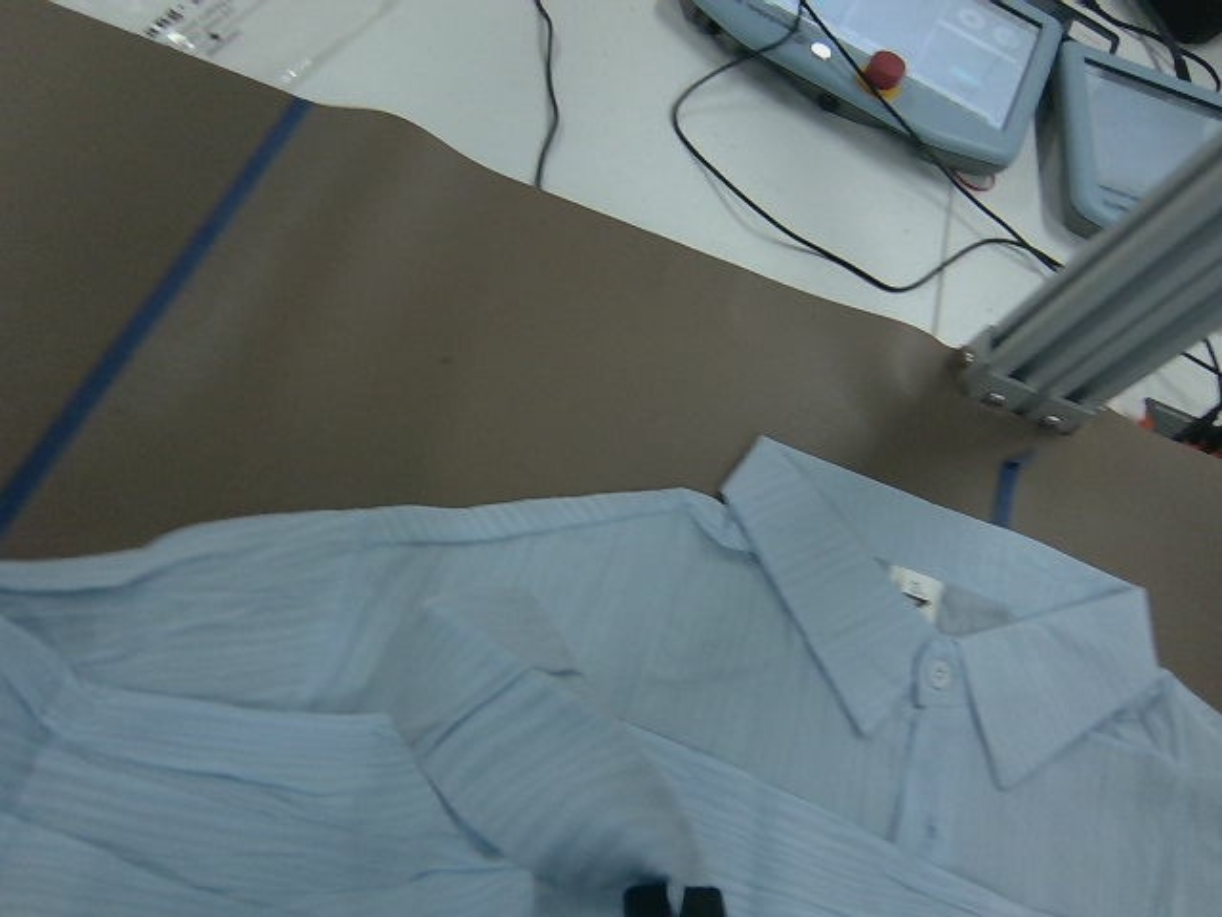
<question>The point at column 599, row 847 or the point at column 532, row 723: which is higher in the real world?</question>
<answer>The one that's higher is the point at column 599, row 847.</answer>
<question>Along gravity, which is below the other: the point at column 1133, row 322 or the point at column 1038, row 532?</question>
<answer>Of the point at column 1133, row 322 and the point at column 1038, row 532, the point at column 1038, row 532 is lower.</answer>
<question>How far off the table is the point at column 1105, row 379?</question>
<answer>The point at column 1105, row 379 is 4.9 cm above the table.</answer>
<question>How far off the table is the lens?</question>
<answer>The camera is 34.1 cm above the table.</answer>
